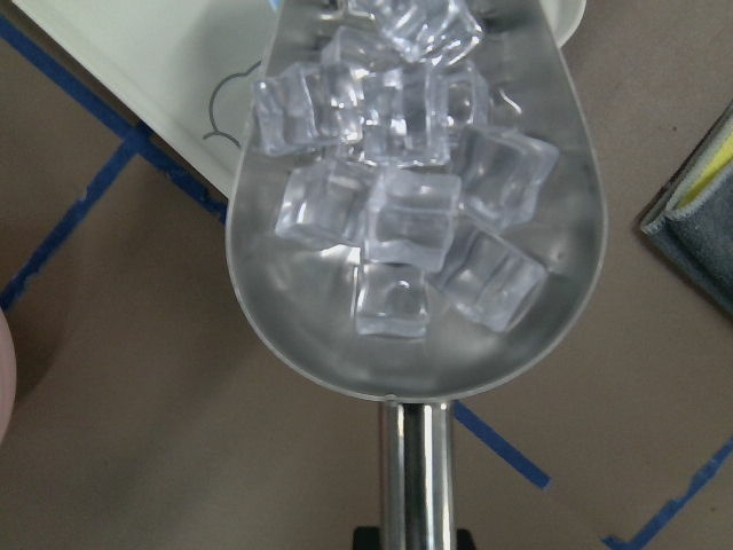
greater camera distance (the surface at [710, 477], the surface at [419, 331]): the surface at [710, 477]
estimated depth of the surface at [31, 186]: 30.1cm
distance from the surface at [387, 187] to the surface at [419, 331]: 4.6cm
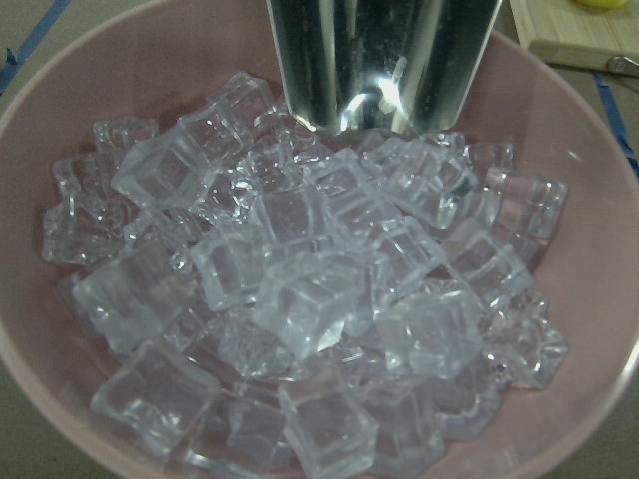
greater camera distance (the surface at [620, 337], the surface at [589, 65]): the surface at [589, 65]
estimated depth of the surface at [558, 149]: 19.2cm
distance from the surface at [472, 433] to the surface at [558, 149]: 12.0cm
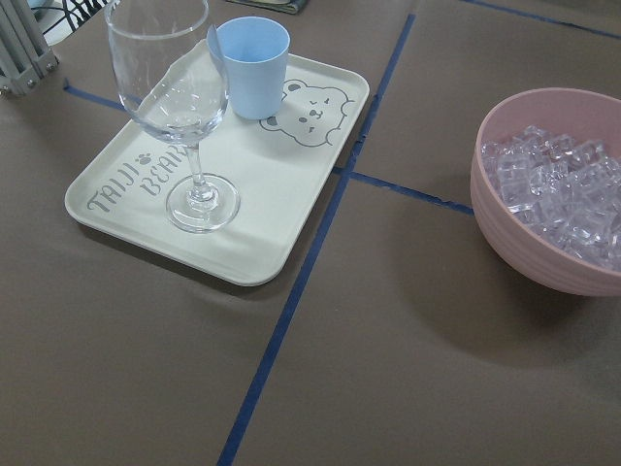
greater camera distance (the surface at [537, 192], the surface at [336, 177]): the surface at [336, 177]
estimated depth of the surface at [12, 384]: 34.2cm
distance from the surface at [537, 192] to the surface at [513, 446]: 20.6cm
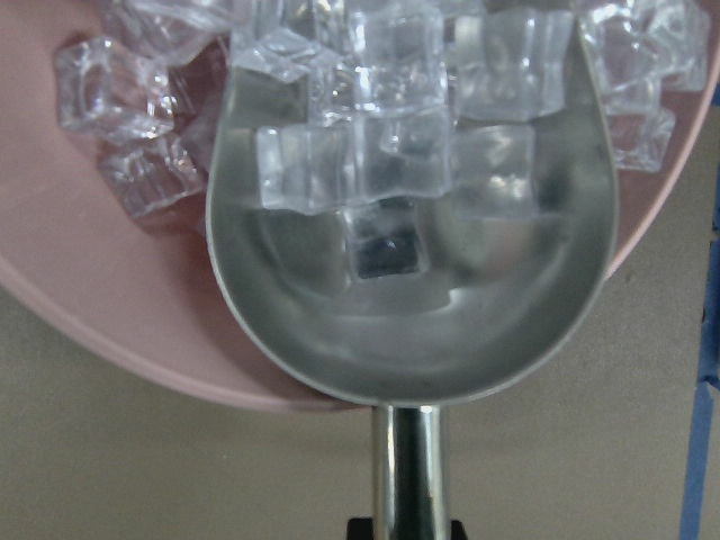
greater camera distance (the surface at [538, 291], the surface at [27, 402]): the surface at [27, 402]
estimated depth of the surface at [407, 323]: 13.0cm
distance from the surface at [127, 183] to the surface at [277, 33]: 6.6cm
